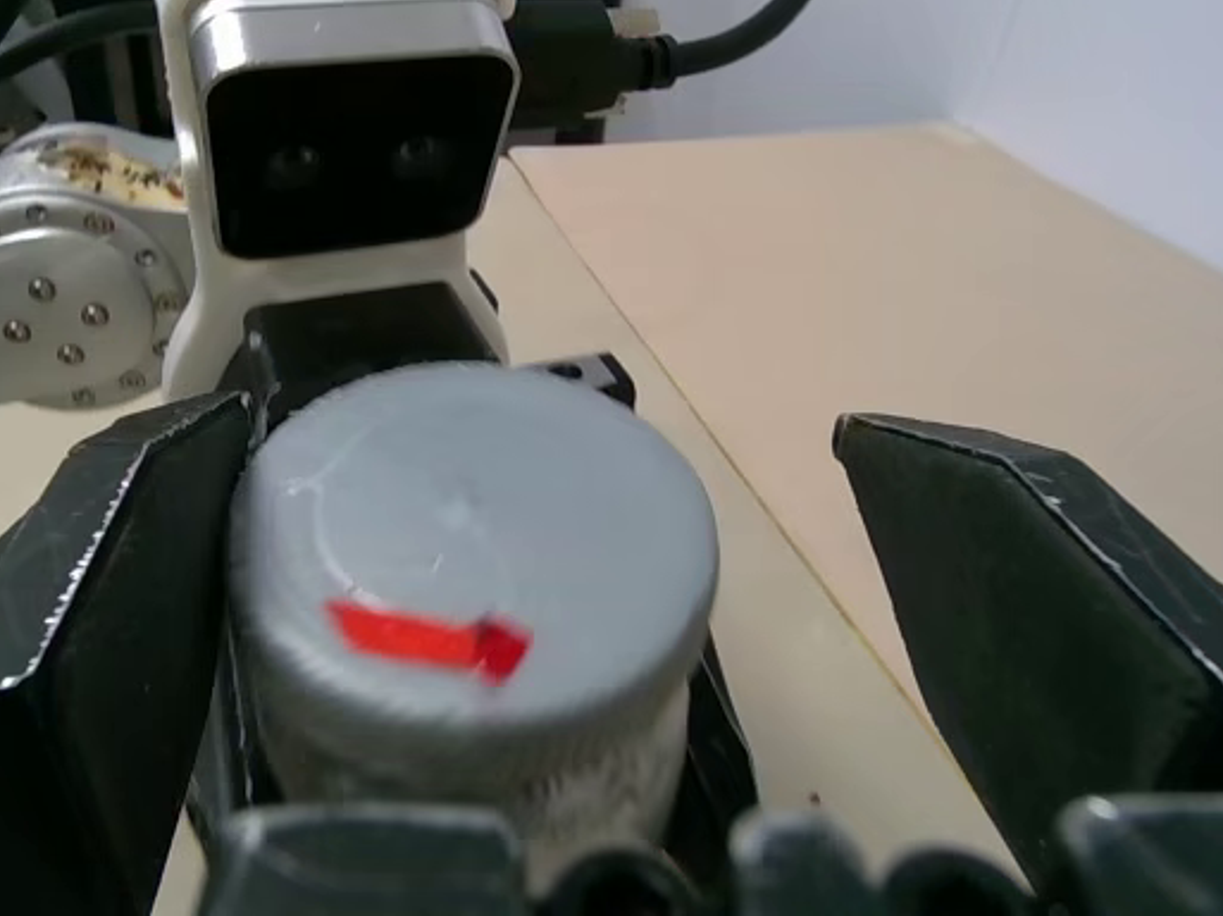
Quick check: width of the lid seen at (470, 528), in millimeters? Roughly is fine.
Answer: ~43 mm.
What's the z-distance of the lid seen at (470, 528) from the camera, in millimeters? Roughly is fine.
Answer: ~84 mm.
